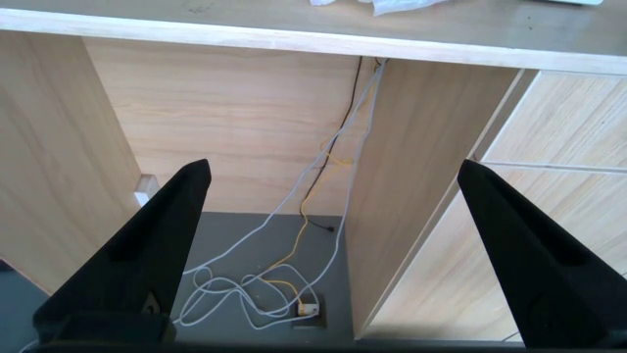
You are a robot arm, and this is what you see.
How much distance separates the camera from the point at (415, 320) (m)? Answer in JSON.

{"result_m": 0.835}

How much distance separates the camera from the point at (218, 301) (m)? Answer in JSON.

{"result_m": 1.098}

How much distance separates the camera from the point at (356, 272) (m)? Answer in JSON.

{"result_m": 1.075}

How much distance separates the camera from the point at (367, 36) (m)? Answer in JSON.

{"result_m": 0.248}

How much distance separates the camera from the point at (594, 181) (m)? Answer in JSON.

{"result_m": 0.398}

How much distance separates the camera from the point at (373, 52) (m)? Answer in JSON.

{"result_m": 0.254}

